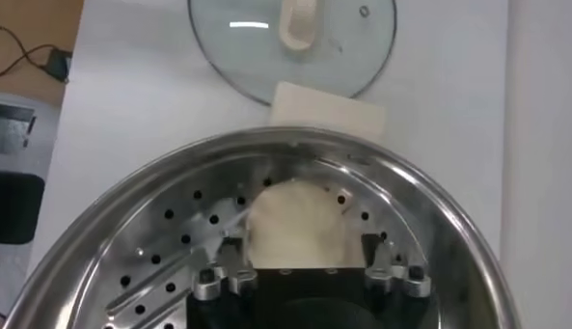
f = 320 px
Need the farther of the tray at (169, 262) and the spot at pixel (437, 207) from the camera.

the tray at (169, 262)

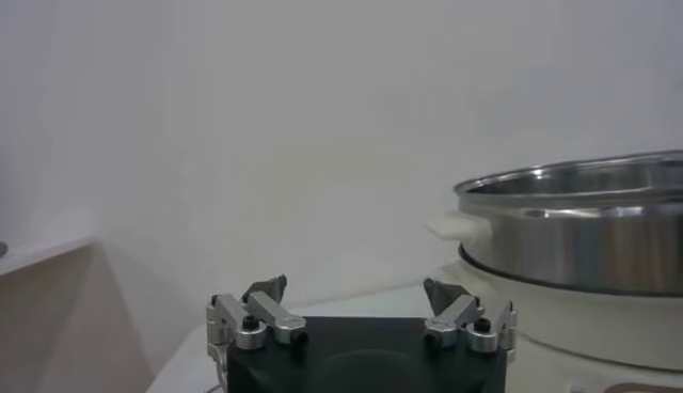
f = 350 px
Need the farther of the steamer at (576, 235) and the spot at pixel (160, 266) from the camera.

the spot at pixel (160, 266)

